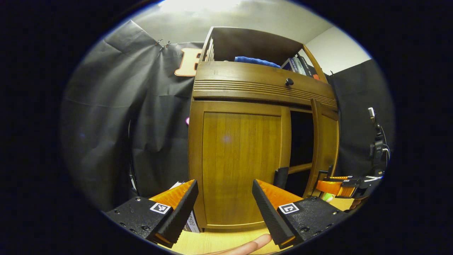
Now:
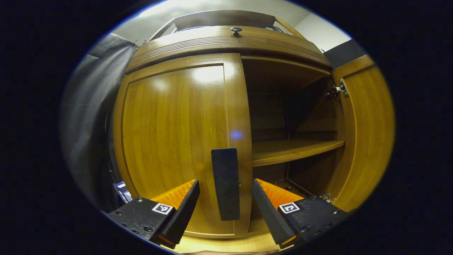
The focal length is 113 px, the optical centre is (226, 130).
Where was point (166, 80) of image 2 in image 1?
[246, 122]
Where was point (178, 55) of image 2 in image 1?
[252, 100]
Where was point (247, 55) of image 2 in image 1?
[293, 107]
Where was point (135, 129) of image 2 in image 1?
[218, 155]
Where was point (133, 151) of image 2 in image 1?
[212, 171]
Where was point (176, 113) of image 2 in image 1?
[254, 147]
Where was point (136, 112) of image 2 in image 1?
[219, 142]
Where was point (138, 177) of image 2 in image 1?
[211, 189]
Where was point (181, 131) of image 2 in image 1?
[256, 158]
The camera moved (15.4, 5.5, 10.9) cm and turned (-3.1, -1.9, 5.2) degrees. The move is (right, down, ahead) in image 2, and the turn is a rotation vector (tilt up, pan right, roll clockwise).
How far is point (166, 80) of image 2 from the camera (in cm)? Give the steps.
Same point in image 1: (246, 122)
Lens distortion: too large to triangulate
Depth by eye ≈ 15.3 cm
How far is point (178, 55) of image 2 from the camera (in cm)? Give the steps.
Same point in image 1: (252, 100)
Lens distortion: too large to triangulate
Depth by eye ≈ 15.3 cm
